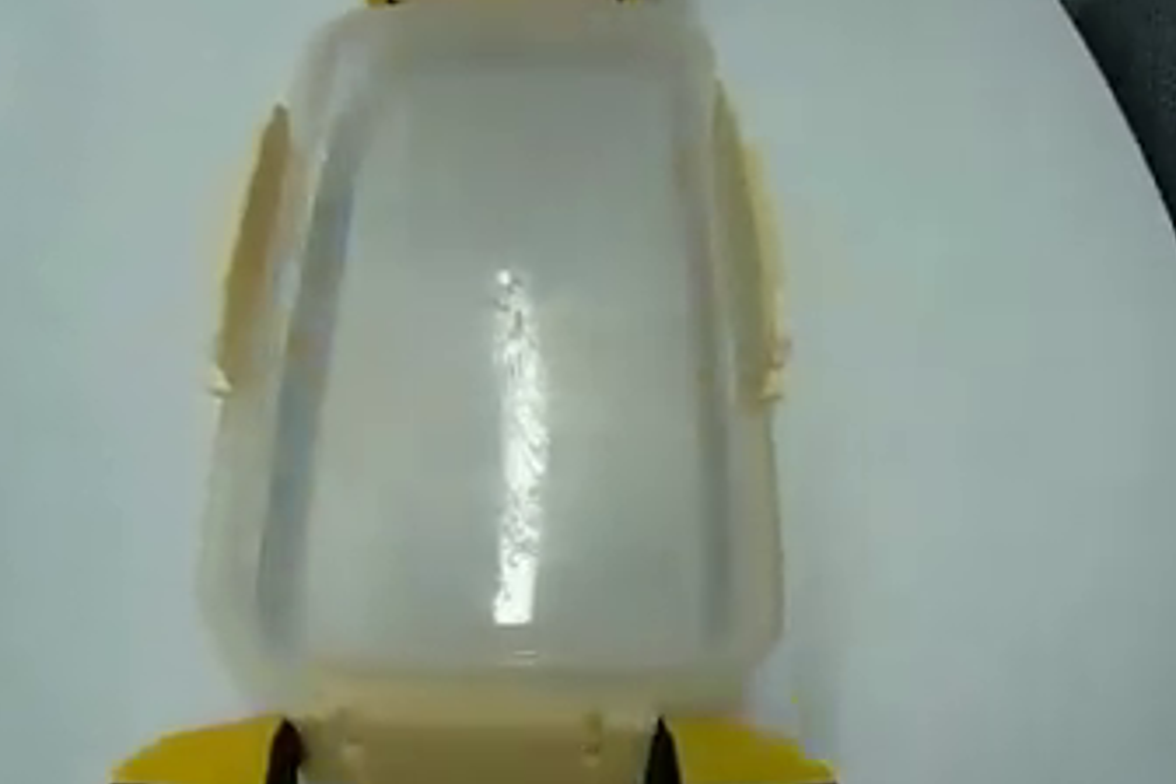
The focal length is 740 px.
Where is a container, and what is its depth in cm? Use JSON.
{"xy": [491, 509], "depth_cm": 15.2}
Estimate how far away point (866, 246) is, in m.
0.180
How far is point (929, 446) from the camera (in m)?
0.158
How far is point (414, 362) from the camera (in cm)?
16.7
